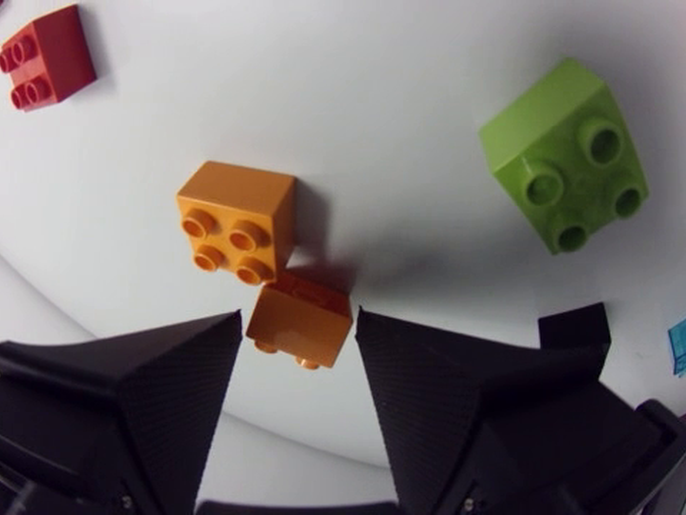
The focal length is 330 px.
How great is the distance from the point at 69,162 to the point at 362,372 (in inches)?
7.86

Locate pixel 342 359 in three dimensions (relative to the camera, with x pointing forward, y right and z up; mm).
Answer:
(181, 1, -59)

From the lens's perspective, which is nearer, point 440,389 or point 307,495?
point 440,389

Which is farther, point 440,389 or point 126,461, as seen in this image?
point 440,389

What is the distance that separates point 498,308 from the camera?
0.385ft

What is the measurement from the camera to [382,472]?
598mm

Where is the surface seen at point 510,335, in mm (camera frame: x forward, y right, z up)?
(129, 76, -35)

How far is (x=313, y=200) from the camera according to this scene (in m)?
0.099

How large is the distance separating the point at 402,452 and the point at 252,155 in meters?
0.107

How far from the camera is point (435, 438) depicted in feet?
0.237

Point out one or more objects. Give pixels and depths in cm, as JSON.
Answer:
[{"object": "small orange brick", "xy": [300, 328], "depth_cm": 12.4}, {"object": "square orange brick", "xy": [236, 219], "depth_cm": 8.5}, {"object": "light green brick", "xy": [565, 155], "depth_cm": 5.0}]

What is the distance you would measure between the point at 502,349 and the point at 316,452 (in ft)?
1.979

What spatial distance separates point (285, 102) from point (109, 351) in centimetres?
7.6

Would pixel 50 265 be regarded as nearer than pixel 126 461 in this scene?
No

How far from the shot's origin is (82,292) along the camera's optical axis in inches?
9.92

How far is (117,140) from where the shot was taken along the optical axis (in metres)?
0.095

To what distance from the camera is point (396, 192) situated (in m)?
0.090

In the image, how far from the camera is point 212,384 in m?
0.103
